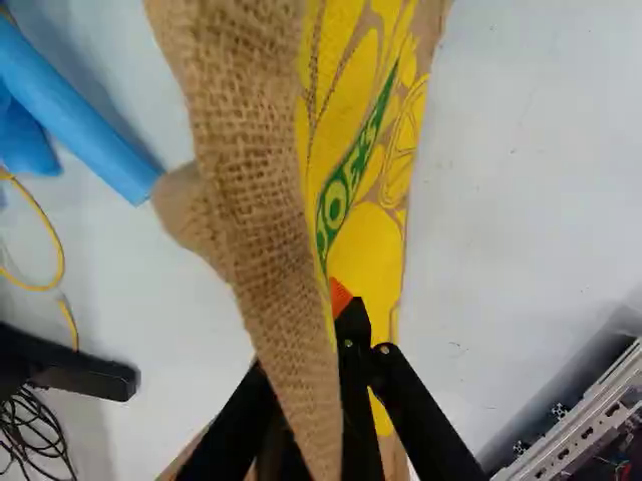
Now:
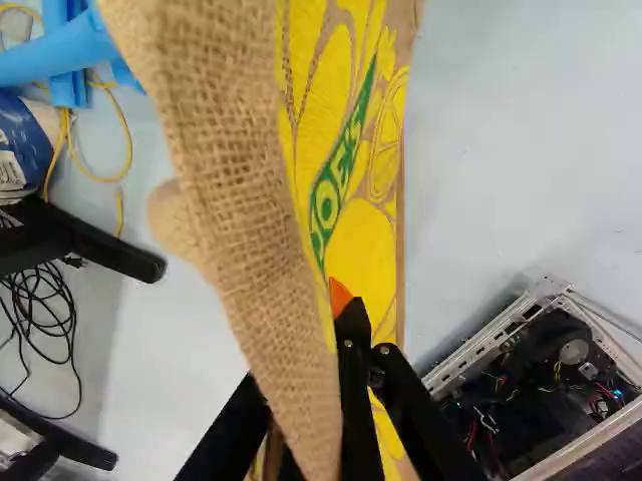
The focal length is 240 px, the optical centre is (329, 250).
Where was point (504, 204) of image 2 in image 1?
[587, 216]
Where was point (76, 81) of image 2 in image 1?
out of view
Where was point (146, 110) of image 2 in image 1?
[63, 194]
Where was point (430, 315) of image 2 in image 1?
[500, 382]
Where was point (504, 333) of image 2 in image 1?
[620, 406]
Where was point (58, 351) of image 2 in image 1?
[60, 470]
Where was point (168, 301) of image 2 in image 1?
[153, 414]
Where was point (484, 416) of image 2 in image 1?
out of view
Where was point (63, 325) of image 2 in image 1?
[56, 446]
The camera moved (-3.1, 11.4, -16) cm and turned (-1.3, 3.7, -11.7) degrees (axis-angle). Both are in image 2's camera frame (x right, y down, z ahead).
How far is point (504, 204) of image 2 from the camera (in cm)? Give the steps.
Same point in image 1: (587, 216)
Lens distortion: too large to triangulate
Estimated depth ≈ 50.4 cm
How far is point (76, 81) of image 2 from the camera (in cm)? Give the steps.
Same point in image 1: out of view, so can't triangulate
Estimated depth ≈ 46.0 cm
